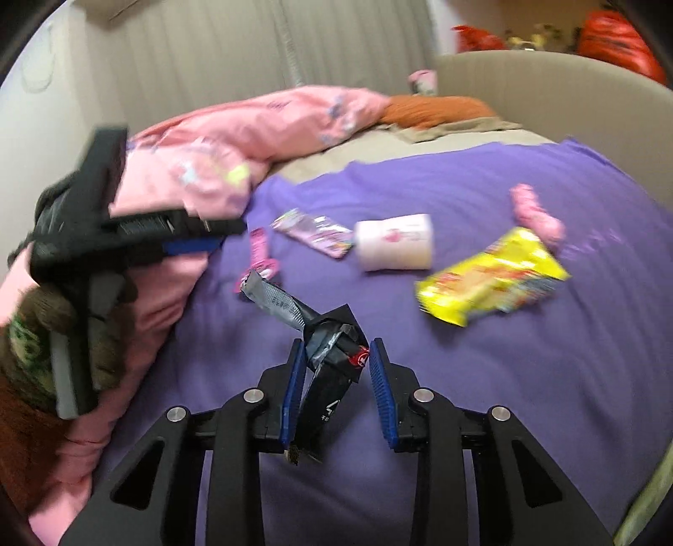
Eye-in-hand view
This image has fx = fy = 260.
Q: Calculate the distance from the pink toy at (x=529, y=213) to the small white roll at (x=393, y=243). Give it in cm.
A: 17.6 centimetres
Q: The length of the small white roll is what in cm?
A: 6.9 centimetres
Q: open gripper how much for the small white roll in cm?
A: 4.7 centimetres
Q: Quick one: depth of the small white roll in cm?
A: 22.3 centimetres
